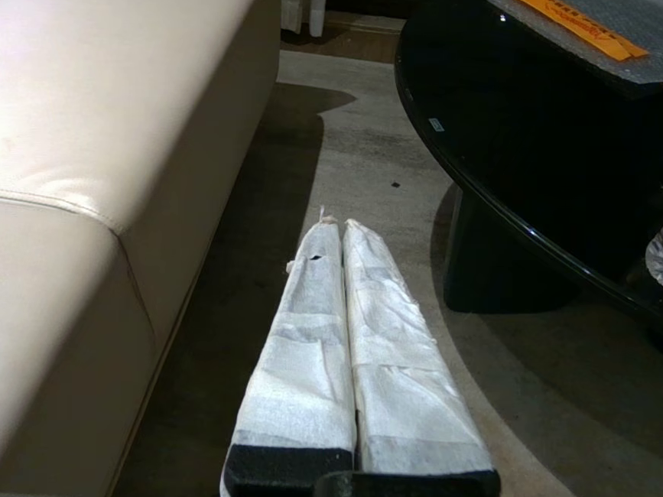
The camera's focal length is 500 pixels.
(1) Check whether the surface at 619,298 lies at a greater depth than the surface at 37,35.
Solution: No.
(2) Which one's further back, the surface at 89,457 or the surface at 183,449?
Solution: The surface at 183,449.
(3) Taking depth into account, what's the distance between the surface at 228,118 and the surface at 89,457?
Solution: 50.9 centimetres.
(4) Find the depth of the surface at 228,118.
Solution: 75.6 centimetres.
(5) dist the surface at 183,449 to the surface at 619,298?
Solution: 59.5 centimetres.
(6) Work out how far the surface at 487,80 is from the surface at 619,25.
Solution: 30.1 centimetres.
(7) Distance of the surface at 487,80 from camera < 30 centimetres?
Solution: No.
